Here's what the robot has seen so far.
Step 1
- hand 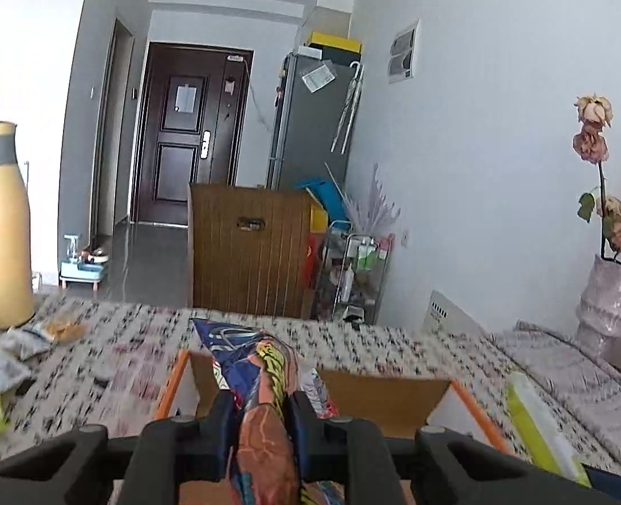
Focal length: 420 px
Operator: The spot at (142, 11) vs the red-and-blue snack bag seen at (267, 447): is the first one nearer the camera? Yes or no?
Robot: no
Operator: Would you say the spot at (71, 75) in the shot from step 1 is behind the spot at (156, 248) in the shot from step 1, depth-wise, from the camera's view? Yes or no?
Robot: no
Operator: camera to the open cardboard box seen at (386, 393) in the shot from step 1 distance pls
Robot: approximately 1.6 feet
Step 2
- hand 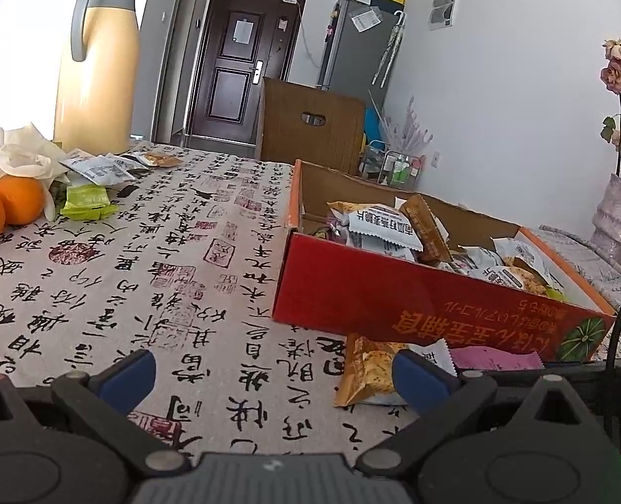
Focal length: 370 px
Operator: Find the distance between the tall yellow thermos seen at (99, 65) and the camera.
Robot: approximately 1.5 feet
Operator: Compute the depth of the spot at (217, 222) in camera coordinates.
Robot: approximately 1.3 feet
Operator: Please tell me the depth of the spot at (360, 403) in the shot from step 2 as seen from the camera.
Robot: approximately 0.7 feet
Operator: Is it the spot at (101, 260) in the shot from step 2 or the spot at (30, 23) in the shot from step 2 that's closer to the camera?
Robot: the spot at (101, 260) in the shot from step 2
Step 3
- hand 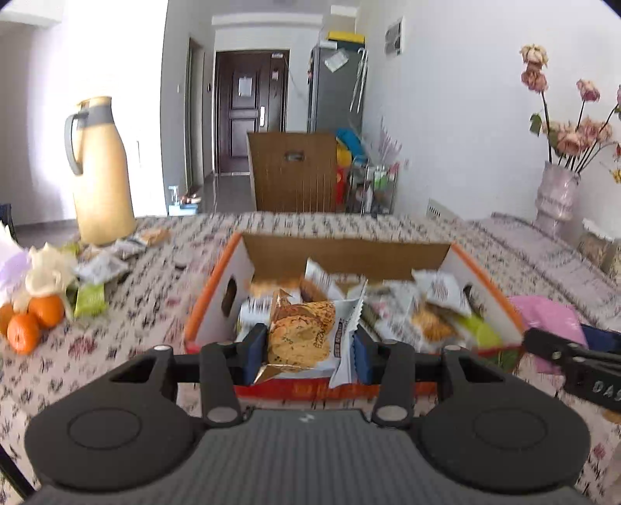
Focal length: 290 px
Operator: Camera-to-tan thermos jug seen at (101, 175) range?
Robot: approximately 1.5 feet
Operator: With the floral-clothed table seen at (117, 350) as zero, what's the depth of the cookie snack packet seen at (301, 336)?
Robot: approximately -0.4 feet
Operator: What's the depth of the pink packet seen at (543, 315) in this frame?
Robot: approximately 0.5 feet
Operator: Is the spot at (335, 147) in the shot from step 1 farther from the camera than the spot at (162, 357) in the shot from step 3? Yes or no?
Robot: yes
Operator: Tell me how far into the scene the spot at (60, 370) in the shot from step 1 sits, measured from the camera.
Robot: approximately 1.5 feet
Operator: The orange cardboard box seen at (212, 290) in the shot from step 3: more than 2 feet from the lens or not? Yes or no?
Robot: no
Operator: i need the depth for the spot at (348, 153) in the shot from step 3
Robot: approximately 8.4 feet
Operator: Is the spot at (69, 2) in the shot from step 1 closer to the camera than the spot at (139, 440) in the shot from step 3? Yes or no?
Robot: no
